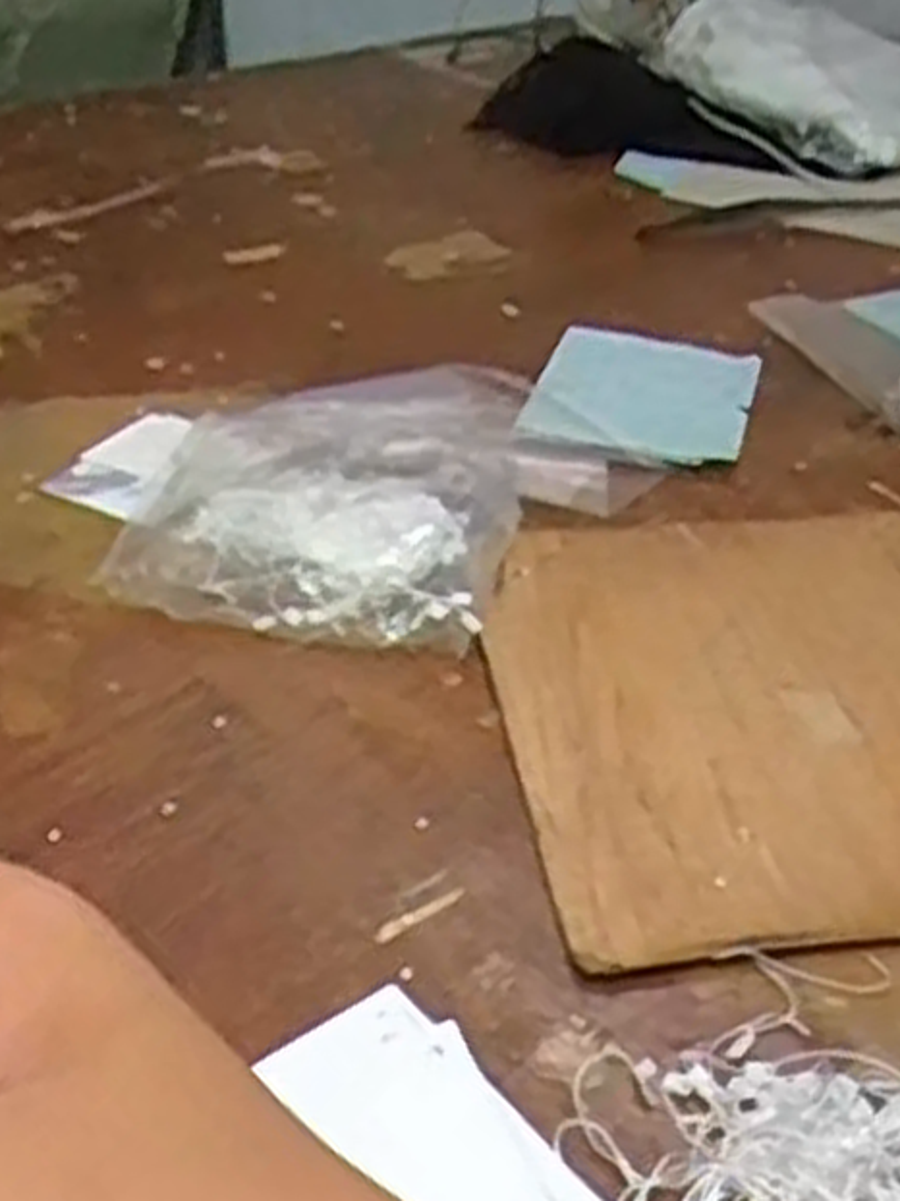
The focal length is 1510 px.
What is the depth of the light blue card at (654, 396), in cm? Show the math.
Endpoints: (536, 381), (748, 419)
True span: about 12.8 cm
Span in the image = sqrt((748 - 536)^2 + (419 - 381)^2) = 215 px
Depth = focal length * true span / span in the image = 1510 * 12.8 / 215 = 89.9 cm
